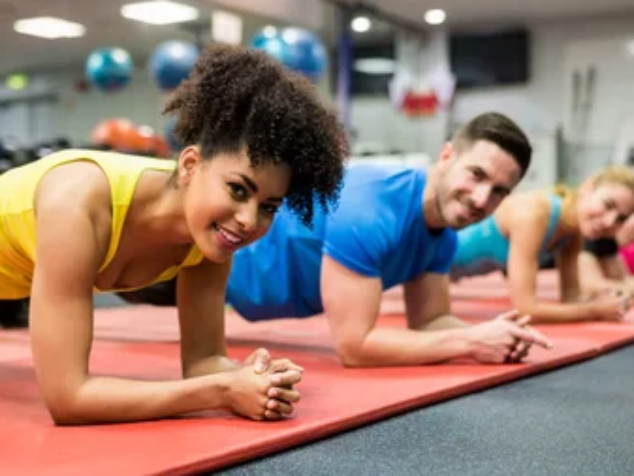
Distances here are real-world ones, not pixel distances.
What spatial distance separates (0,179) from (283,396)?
705 millimetres

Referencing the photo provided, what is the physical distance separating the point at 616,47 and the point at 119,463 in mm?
10671

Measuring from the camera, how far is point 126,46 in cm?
890

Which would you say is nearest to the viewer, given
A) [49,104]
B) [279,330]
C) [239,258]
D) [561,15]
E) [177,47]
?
[239,258]

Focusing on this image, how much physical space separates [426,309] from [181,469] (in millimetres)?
1358

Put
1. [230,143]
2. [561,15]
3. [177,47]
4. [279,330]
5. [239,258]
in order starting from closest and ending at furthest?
[230,143], [239,258], [279,330], [177,47], [561,15]

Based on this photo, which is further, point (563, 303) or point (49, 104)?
point (49, 104)

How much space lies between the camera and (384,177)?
244 cm

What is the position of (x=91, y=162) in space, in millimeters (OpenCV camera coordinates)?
(-407, -136, 1751)

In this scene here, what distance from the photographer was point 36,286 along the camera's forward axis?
162 cm

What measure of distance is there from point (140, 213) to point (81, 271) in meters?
0.20

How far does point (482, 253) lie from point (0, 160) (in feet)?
13.7

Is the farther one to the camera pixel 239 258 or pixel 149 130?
pixel 149 130

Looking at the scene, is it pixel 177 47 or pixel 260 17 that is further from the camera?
pixel 260 17

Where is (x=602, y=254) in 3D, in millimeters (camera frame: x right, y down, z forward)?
(1348, 80, 4503)

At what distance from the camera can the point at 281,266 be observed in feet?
8.96

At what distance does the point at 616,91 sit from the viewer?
11136mm

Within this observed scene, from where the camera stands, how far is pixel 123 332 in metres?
3.34

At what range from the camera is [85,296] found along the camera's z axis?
163 cm

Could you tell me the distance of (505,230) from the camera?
3671 mm

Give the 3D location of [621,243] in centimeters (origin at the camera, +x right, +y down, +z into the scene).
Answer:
(144, 3, 452)

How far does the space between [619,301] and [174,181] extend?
2231mm

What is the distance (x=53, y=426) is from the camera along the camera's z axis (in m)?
1.77
